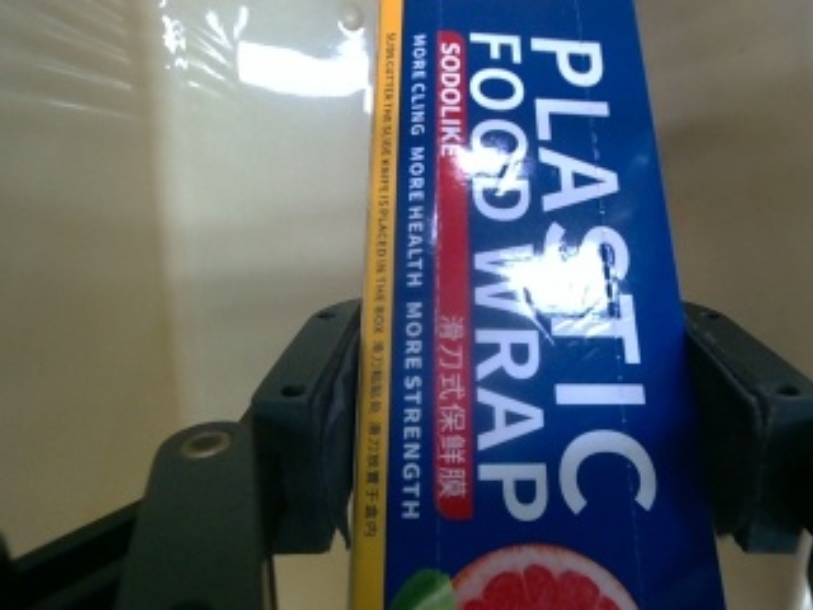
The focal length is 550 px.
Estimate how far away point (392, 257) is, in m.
0.082
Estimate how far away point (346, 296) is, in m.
0.217
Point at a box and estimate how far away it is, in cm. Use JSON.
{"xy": [529, 507], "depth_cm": 7.2}
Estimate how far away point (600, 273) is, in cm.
8.4
